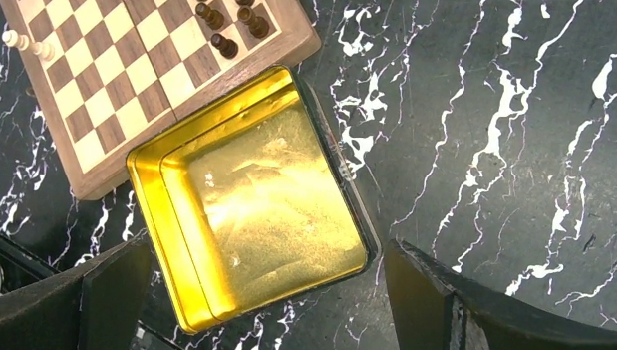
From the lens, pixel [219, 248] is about 396 mm away.
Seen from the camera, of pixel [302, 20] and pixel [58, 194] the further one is pixel [58, 194].
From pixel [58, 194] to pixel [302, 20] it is 329 mm.
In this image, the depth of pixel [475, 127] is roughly 336 mm.
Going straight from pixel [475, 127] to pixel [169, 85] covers 266 mm.
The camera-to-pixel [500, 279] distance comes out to 323 mm.
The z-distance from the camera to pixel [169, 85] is 396 mm.
